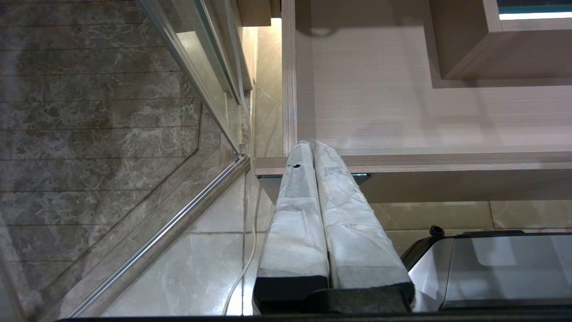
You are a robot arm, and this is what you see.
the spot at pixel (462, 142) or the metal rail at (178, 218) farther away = The metal rail at (178, 218).
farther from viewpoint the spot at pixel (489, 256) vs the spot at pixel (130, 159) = The spot at pixel (130, 159).
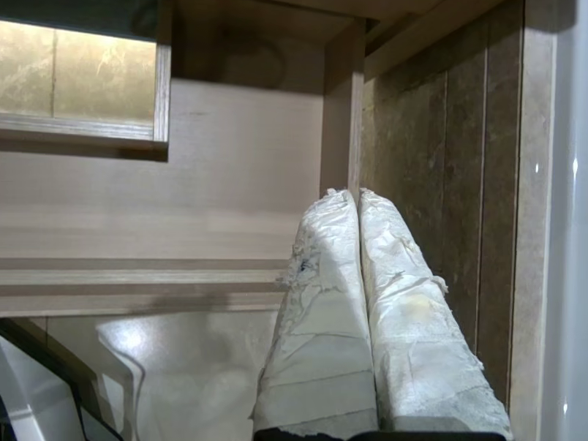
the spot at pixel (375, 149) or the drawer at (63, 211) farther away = The spot at pixel (375, 149).
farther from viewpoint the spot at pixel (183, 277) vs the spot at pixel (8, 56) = The spot at pixel (8, 56).
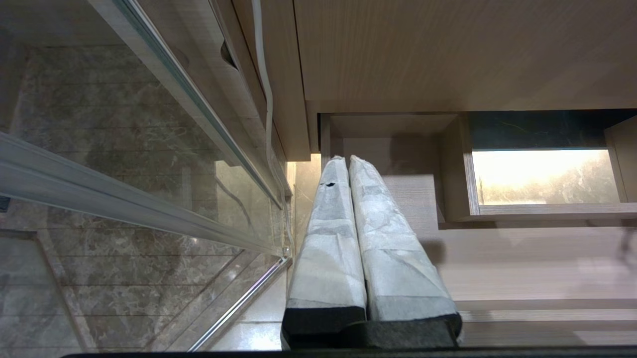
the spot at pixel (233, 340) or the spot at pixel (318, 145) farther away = The spot at pixel (233, 340).
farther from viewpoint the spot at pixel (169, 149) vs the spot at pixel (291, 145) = The spot at pixel (291, 145).
